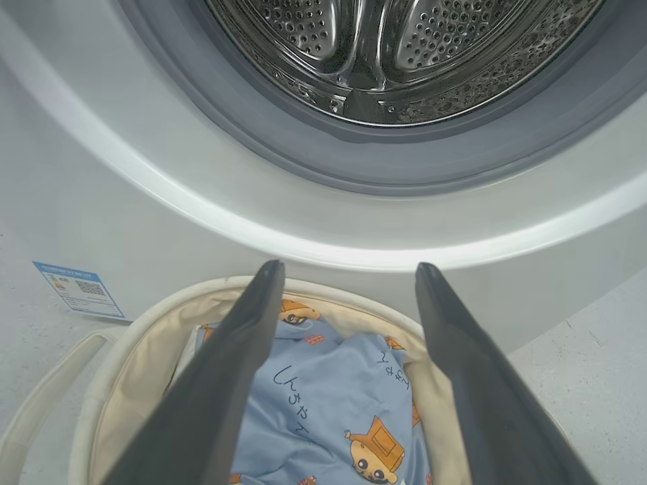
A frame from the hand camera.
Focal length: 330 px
Query: Looking at this photo, what's the depth of the blue label at (79, 290)? (in millimetres) Roughly is fine.
Result: 424
Query: Quick one: the point at (621, 65) or the point at (482, 368), which is farther out from the camera?
Result: point at (621, 65)
Query: which is nearer, the point at (174, 196) or the point at (210, 38)
Result: point at (210, 38)
Query: Say which is nearer to the lens: the point at (241, 227) or the point at (114, 117).
Result: point at (114, 117)
Query: What is the depth value of the point at (173, 260)? (in millimetres) Roughly is fine.
Result: 343
Query: how far is the point at (621, 65) from the blue label at (79, 290) in real life
(in millimetres) Roughly is fine.
Result: 558
